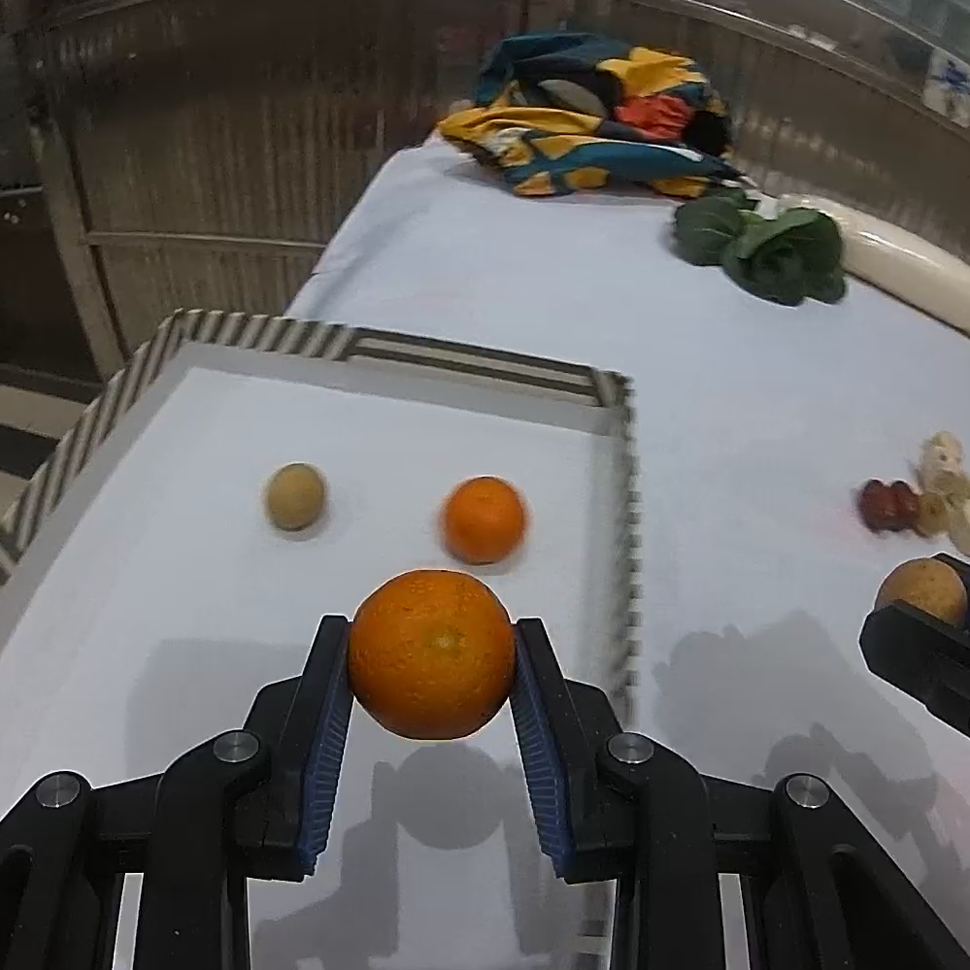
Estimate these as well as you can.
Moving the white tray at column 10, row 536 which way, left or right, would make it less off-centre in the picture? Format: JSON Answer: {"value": "right"}
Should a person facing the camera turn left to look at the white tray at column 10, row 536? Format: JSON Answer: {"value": "no"}
